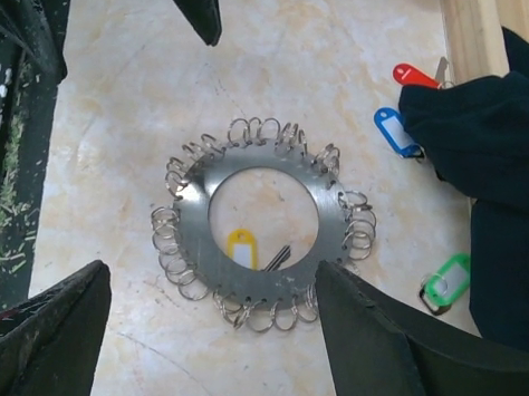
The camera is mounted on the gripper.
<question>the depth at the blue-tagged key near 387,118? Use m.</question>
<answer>~0.376 metres</answer>
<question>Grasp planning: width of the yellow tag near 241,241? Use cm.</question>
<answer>~2.1 centimetres</answer>
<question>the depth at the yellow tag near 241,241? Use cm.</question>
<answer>~33.3 centimetres</answer>
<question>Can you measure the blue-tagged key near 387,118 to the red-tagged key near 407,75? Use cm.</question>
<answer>~5.2 centimetres</answer>
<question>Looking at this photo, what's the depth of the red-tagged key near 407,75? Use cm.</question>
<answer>~39.3 centimetres</answer>
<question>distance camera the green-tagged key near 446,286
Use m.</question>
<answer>~0.328 metres</answer>
